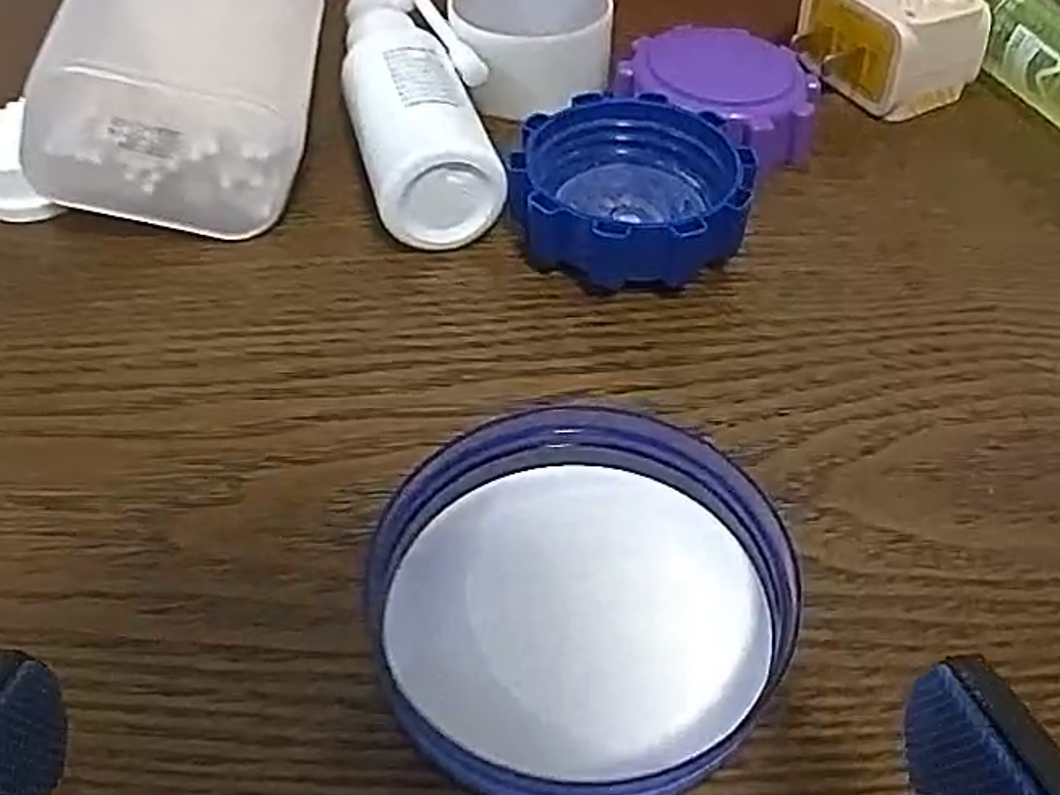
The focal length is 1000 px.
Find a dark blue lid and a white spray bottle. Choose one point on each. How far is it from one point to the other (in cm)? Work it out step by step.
Dark blue lid: at (628, 191), depth ≈ 21.4 cm
White spray bottle: at (418, 127), depth ≈ 20.7 cm
Difference in the image plane ≈ 4.7 cm
Depth difference = 21.4 - 20.7 = 0.7 cm
Straight-line distance = √(difference in the image plane² + depth difference²) = √(4.7² + 0.7²) = 4.8 cm
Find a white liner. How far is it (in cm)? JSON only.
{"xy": [580, 612], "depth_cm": 15.7}
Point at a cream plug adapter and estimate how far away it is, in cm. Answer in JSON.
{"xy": [895, 29], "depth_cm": 23.4}
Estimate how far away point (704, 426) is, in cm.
18.6
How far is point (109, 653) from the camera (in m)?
0.156
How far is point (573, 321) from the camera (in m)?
0.205
